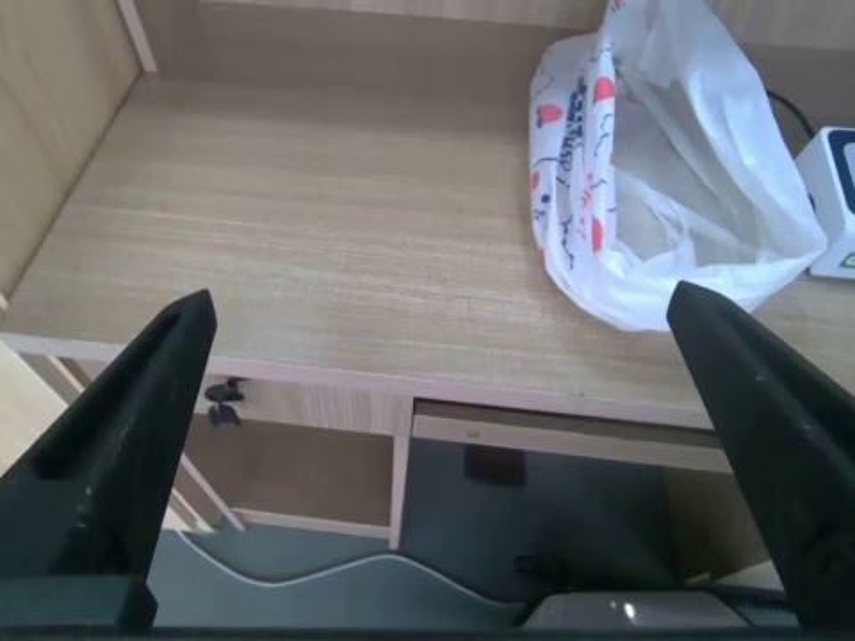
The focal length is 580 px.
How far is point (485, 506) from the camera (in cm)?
108.5
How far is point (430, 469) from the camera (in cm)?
112.8
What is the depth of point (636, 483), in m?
1.111
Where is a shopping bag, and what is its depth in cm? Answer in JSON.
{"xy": [652, 170], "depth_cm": 53.0}
